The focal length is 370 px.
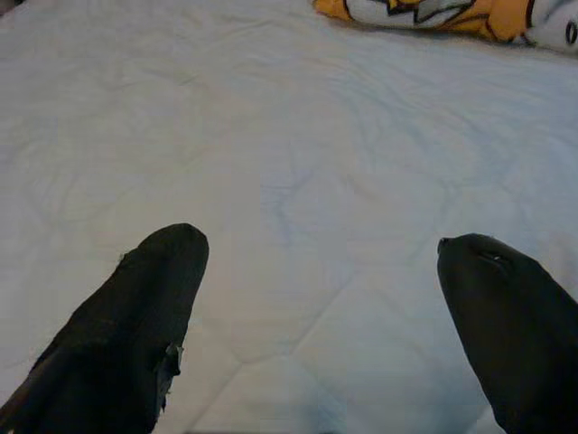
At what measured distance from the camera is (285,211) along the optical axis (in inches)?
12.74

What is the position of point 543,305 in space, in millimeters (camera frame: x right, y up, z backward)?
(46, -16, -66)

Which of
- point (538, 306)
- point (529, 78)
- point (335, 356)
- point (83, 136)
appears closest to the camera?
point (538, 306)

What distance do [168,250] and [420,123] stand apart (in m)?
0.35

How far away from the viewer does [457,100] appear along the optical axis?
39.2cm

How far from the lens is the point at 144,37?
649 millimetres

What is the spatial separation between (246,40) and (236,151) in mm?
280

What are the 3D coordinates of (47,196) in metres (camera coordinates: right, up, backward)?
(-0.256, 0.023, -0.383)

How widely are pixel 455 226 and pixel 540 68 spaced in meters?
0.25

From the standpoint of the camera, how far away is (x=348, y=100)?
42.2cm

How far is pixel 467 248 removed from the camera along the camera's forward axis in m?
0.09

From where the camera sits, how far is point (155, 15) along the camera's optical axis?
71.5 centimetres

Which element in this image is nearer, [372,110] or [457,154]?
[457,154]

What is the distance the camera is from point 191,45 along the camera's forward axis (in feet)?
1.95

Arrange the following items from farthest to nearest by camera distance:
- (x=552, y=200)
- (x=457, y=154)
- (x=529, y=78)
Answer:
(x=529, y=78), (x=457, y=154), (x=552, y=200)

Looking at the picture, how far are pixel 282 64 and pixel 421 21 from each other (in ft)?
0.62

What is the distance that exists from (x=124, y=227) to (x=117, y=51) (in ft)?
1.42

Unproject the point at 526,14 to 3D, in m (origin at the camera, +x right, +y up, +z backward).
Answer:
(0.263, 0.229, -0.411)

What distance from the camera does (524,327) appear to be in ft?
0.22

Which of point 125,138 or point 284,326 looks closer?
point 284,326

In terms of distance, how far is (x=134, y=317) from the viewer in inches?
2.48

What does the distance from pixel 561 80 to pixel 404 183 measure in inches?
8.82

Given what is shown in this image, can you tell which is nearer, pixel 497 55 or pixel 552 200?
pixel 552 200
